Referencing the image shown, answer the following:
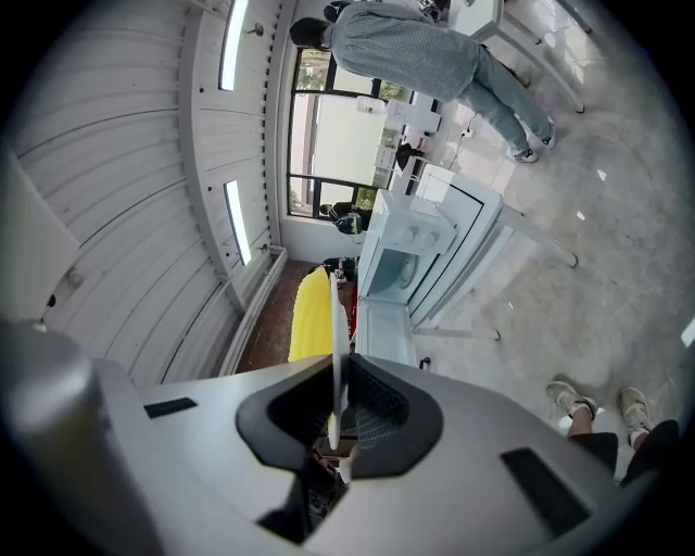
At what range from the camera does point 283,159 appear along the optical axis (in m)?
2.72

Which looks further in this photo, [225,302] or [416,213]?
[225,302]

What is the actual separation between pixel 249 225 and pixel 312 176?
5.284 ft

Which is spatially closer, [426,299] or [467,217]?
[467,217]

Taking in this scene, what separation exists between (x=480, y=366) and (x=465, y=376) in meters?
0.18

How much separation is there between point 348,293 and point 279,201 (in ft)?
8.26

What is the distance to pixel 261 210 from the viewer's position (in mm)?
2986

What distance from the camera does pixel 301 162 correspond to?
2.88m

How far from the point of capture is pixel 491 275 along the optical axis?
103.5 centimetres

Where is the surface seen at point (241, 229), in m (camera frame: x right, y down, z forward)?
(-1.411, -0.628, 1.931)

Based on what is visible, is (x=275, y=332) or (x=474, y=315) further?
(x=275, y=332)

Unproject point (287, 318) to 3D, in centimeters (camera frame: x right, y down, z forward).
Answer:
(-117.3, 82.3, 304.8)

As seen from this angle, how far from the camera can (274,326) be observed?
9.455ft

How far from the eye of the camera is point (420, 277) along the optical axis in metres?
0.65

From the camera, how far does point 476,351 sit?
103.2 centimetres

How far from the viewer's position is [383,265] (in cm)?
88.8

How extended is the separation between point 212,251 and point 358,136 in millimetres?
3083

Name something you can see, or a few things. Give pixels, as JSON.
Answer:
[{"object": "corn", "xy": [313, 315]}, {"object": "plate", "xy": [338, 327]}]
